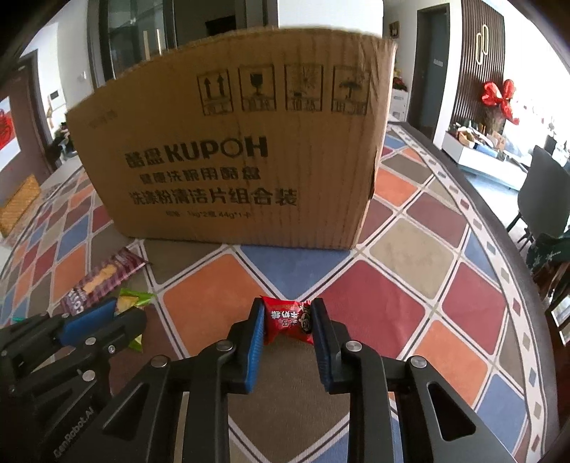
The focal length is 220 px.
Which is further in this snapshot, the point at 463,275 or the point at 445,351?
the point at 463,275

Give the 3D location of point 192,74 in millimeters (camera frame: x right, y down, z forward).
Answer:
(-46, -81, 74)

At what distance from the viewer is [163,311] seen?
136mm

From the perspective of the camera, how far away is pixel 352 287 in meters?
0.147

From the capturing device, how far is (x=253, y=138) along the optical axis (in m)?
0.102

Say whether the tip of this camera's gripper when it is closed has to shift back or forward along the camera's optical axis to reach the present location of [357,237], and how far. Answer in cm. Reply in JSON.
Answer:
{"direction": "forward", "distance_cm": 2.7}

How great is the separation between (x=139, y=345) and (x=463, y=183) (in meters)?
0.426

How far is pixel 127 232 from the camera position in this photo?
17.9 centimetres

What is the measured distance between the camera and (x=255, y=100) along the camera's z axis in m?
0.086

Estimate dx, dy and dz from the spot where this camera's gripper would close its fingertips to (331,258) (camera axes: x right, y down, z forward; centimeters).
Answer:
(3.2, -2.6, 3.6)

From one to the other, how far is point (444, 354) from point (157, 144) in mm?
227

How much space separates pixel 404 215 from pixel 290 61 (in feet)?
0.589

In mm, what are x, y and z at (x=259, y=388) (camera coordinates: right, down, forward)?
(-16, 80, 104)

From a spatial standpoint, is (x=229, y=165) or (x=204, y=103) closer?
(x=204, y=103)

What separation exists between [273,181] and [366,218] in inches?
4.31

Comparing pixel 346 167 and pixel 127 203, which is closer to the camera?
pixel 346 167

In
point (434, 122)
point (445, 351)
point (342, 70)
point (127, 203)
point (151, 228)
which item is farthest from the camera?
point (434, 122)

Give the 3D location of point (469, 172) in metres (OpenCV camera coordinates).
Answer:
(1.899, -0.763, 1.626)

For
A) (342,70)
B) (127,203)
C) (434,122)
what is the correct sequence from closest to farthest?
(342,70) → (127,203) → (434,122)

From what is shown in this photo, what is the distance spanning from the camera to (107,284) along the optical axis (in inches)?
5.01

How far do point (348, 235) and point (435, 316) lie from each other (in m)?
0.090

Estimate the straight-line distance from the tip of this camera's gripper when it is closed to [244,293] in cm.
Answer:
3.6

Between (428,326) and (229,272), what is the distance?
0.489ft

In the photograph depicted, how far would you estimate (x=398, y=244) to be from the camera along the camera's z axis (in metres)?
0.172

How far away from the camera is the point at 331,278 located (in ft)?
0.503

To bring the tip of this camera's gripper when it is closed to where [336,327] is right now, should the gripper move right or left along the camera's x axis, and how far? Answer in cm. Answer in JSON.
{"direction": "right", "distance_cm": 2.0}

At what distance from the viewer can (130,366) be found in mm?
105
